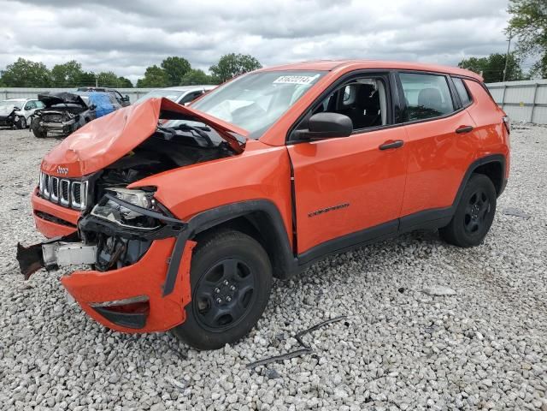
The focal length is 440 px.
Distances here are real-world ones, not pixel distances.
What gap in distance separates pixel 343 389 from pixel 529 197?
19.9 ft

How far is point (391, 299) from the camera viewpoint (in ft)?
11.9

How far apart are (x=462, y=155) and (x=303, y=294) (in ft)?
6.71

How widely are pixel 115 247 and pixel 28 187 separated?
643cm

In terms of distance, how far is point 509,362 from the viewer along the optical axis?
9.30ft

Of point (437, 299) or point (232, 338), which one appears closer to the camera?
point (232, 338)

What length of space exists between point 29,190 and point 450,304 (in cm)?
709

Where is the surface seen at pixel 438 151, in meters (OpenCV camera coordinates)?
(1.49, -0.49, 3.95)

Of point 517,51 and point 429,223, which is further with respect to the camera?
point 517,51

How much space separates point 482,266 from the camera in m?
4.31

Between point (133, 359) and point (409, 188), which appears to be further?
point (409, 188)

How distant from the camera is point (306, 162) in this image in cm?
302

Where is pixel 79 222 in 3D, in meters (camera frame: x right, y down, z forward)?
(-1.15, 0.10, 2.60)

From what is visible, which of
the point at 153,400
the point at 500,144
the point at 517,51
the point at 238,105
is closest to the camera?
the point at 153,400

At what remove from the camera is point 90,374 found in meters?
2.70

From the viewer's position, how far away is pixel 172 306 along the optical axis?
250 centimetres

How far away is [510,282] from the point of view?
400 cm

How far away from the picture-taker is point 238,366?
108 inches

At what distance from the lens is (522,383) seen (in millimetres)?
2637

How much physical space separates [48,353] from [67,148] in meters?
1.39

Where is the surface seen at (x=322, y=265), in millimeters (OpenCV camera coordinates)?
(467, 573, 4176)

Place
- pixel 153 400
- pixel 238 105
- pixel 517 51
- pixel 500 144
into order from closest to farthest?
pixel 153 400, pixel 238 105, pixel 500 144, pixel 517 51

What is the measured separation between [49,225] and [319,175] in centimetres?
193
